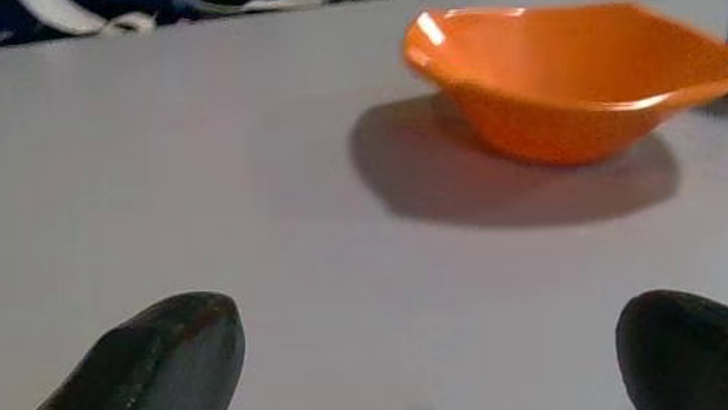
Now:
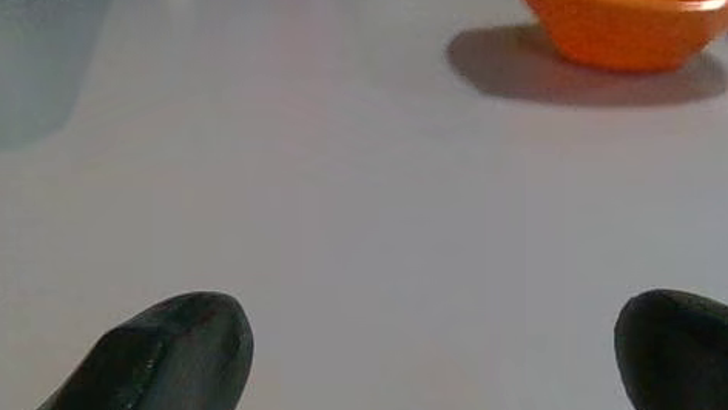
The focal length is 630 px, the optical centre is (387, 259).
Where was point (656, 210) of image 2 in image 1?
out of view
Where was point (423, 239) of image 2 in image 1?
out of view
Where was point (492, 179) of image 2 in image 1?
[403, 382]
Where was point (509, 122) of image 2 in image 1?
[425, 265]
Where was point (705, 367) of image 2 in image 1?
on the gripper
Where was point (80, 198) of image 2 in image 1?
out of view
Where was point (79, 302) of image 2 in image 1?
out of view
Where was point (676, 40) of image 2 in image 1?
[616, 135]
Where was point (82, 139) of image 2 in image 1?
out of view
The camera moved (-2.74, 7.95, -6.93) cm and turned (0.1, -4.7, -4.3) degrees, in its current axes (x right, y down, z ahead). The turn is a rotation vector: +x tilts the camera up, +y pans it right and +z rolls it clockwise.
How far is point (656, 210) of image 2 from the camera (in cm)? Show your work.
Match in image 1: out of view, so can't triangulate
Depth: about 26.2 cm
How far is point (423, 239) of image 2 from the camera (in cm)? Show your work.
Match in image 1: out of view, so can't triangulate
Depth: about 24.1 cm
